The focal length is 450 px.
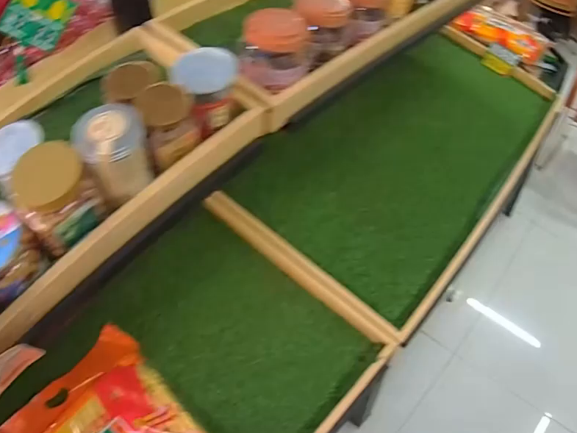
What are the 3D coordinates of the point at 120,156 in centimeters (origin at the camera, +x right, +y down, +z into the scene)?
(-19.8, -7.3, 50.5)

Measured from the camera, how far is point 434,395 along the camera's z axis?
147.7 cm

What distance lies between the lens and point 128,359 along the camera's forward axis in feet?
2.70

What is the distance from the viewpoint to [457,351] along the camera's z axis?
1559 mm

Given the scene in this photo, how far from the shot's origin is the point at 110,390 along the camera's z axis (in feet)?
2.54

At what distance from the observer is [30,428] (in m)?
0.71

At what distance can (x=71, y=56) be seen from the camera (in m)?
0.74

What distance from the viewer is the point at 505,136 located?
133.2cm

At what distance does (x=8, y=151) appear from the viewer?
50.5cm

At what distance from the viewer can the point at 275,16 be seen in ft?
2.10
